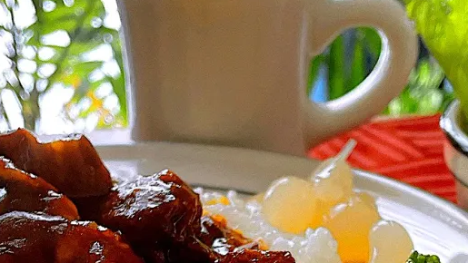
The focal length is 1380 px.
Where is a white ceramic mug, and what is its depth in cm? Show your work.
Location: (245, 47)
Opposite edges: (123, 28), (409, 69)
Apparent size = sqrt((409 - 123)**2 + (69 - 28)**2) = 289 px
Actual size ~ 11.3 cm
Distance from the camera = focal length * actual size / apparent size = 1380 * 11.3 / 289 = 54.0 cm
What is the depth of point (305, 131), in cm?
56.4
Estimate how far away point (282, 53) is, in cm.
53.7
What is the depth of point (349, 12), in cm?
55.2
